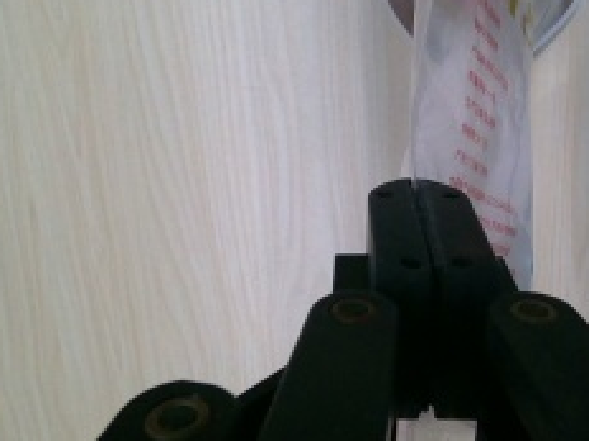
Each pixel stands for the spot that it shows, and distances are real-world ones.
Prompt: What's the spatial distance between point (267,150) and point (138,16)?
Response: ~12.9cm

Prompt: What distance separates point (125,36) from the camera?
Response: ~40.6cm

Prompt: how far away is point (575,356) from the camera in this shot
Response: ~6.2cm

Prompt: Is it more than 20cm from the camera to point (125,173)? (yes/no)
Response: yes

Prompt: What is the distance between the camera and point (158,97)?
Response: ~40.6cm

Prompt: please estimate depth for point (267,150)
Response: ~38.2cm

Prompt: Could you check if point (138,16) is closer to the camera than 94cm? (yes/no)
Response: yes

